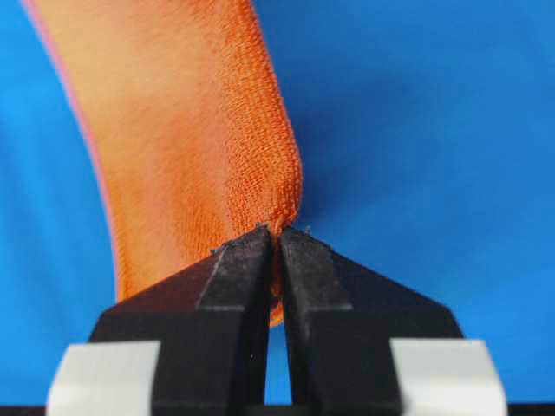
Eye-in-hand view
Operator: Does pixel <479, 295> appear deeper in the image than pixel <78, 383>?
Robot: Yes.
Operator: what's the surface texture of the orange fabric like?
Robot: It has a fuzzy, looped texture like terry cloth.
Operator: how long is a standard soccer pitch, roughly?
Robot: A standard soccer pitch is about 105 metres long.
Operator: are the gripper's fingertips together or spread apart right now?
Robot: together
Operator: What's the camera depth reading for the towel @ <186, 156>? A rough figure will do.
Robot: 26 centimetres.
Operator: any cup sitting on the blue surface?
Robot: no
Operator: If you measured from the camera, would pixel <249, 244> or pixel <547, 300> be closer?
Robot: Pixel <249, 244>.
